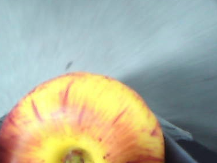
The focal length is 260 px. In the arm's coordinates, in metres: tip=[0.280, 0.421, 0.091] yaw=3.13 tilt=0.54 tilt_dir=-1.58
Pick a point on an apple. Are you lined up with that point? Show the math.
Apple: at (77, 141)
Going straight down, the gripper lands at: (79, 119)
Offset right in the picture ≈ -0.002 m
Offset up in the picture ≈ -0.006 m
Picture right, in the arm's axes = (cos(yaw), sin(yaw)) = (cos(3.13), sin(3.13)) = (-1.000, 0.012)
Picture up, in the arm's axes = (-sin(yaw), cos(yaw)) = (-0.012, -1.000)
Move = offset right × picture right + offset up × picture up = -0.002 × (-1.000, 0.012) + (-0.006) × (-0.012, -1.000) = (0.002, 0.006) m
Goal = tip + move = (0.280, 0.421) + (0.002, 0.006) = (0.282, 0.427) m
Length of the move = √(0.002² + 0.006²) = 0.006 m
Lined up (within 0.02 m)? 0.006 < 0.02, so yes
